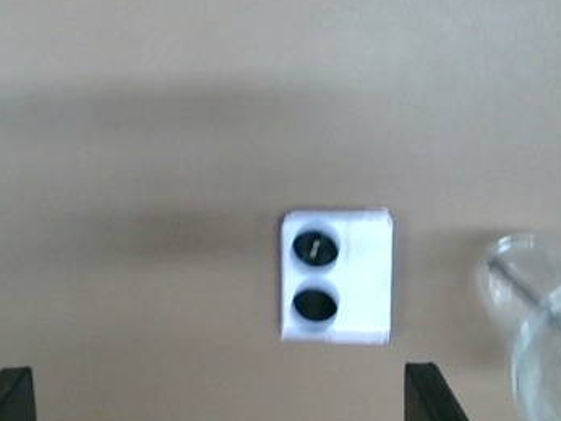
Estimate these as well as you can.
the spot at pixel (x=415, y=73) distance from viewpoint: 41.4 cm.
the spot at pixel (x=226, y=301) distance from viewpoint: 45.6 cm.
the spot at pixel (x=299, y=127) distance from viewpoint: 42.6 cm.
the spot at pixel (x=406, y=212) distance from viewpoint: 43.6 cm.
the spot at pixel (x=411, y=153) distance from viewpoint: 42.6 cm.
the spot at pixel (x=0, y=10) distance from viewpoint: 41.9 cm.
